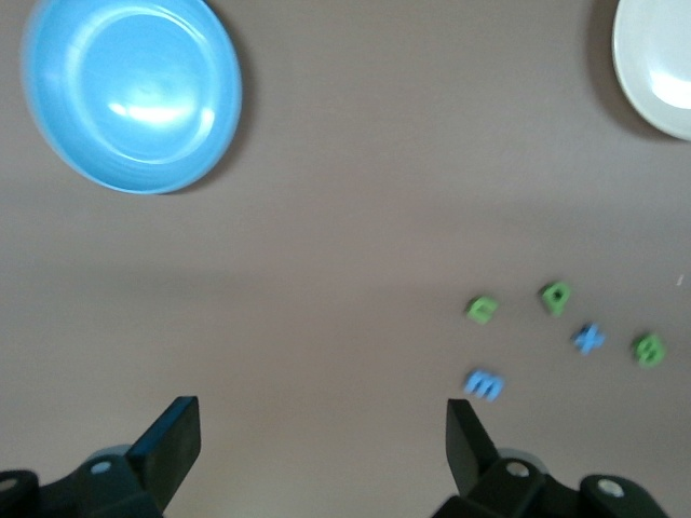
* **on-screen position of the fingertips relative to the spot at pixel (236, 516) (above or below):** Above
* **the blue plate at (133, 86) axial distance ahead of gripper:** 257 mm
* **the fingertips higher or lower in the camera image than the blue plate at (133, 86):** Lower
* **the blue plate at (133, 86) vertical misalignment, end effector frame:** Up: 212 mm
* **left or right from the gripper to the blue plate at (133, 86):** Left
